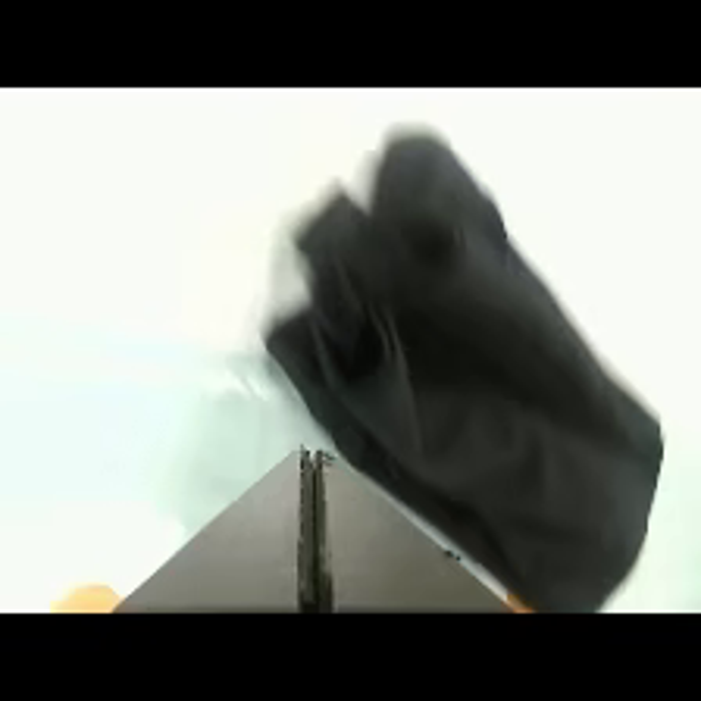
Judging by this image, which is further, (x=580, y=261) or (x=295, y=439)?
(x=580, y=261)

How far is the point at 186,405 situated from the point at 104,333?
0.05 m

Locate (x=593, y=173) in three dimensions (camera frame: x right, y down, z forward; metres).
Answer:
(0.197, -0.140, 0.555)

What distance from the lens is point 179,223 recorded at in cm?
35.6

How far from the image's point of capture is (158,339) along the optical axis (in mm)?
350

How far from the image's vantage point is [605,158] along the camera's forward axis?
0.56m

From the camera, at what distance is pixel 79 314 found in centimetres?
32.8

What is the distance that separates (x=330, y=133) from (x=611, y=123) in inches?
10.77

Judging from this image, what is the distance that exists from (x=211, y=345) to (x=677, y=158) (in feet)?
1.52

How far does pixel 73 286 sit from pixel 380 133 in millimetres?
201

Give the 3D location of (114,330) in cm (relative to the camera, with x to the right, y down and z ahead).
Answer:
(-9.5, -1.5, 33.7)

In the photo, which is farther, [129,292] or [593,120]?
[593,120]

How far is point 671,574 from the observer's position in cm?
61.6

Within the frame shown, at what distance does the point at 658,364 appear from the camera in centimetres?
60.8

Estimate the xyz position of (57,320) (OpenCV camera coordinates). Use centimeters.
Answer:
(-11.5, -1.8, 32.2)

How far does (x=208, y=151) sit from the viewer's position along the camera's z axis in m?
0.36

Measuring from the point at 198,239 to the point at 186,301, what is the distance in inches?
1.22

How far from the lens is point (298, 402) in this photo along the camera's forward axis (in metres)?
0.40

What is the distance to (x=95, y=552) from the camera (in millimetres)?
332

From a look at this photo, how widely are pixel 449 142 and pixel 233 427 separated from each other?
227 mm

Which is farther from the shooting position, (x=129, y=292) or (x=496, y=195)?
(x=496, y=195)
